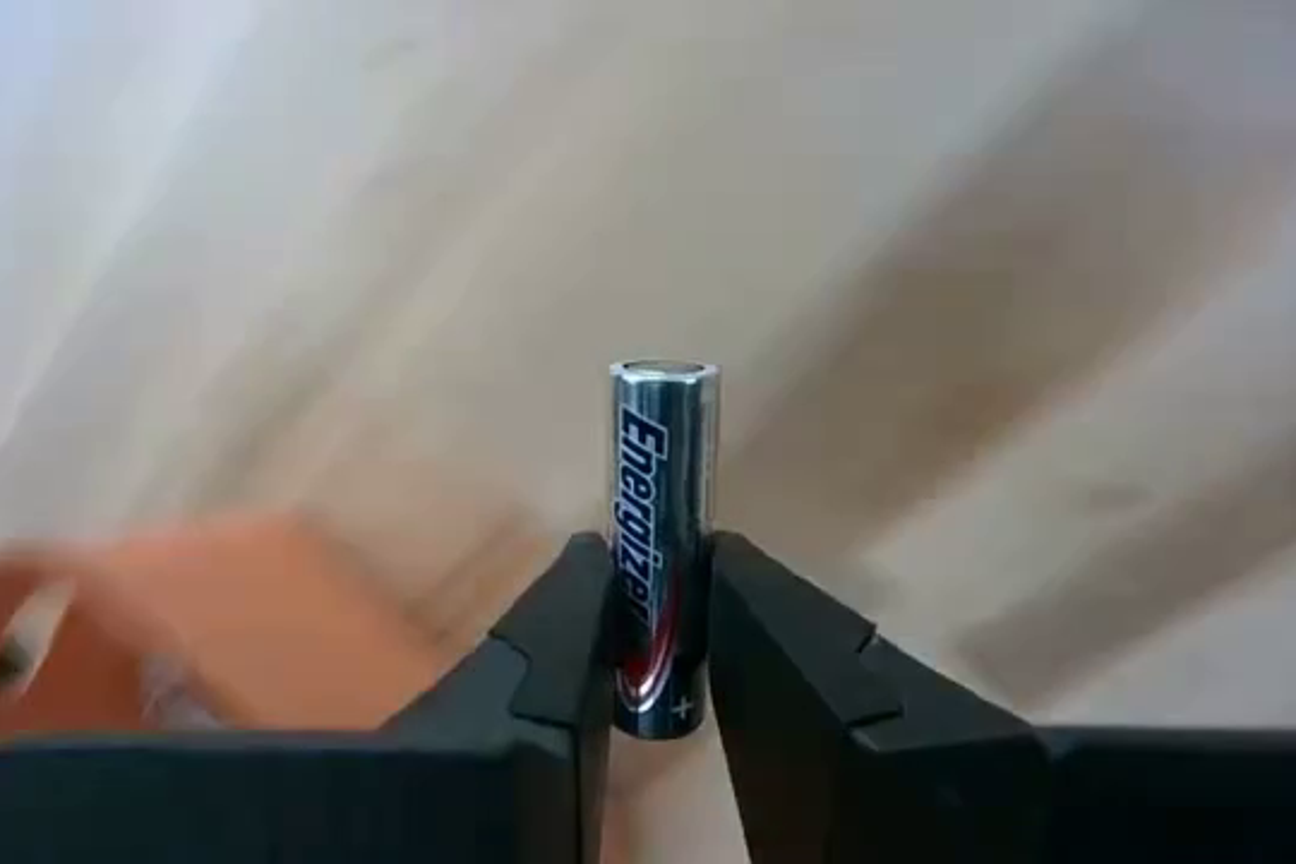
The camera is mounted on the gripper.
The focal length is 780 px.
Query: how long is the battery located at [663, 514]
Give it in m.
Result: 0.046 meters
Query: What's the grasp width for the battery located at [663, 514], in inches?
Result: 0.4 inches
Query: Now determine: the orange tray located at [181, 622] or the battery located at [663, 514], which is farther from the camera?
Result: the orange tray
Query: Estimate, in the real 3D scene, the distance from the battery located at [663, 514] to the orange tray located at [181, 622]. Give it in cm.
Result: 10.9 centimeters
